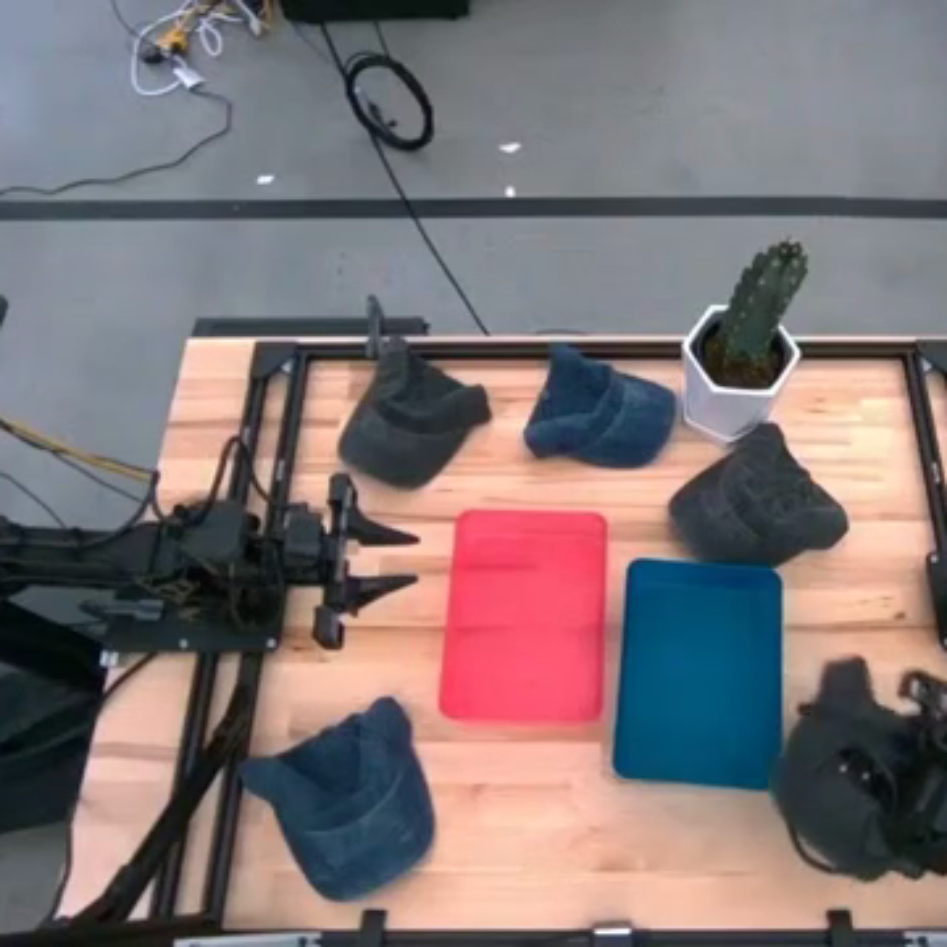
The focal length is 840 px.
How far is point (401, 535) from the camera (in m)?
0.89
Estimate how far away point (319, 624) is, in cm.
82.1
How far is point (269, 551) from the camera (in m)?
0.85
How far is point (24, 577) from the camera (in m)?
0.90
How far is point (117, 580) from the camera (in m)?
0.91
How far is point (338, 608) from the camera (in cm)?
84.7
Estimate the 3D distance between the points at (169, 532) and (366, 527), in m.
0.18
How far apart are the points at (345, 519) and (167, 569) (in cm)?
18.0
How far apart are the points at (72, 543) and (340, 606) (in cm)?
29.0
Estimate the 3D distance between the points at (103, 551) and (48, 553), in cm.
5.4
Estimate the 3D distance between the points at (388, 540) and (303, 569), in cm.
9.6
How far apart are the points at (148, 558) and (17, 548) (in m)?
0.14
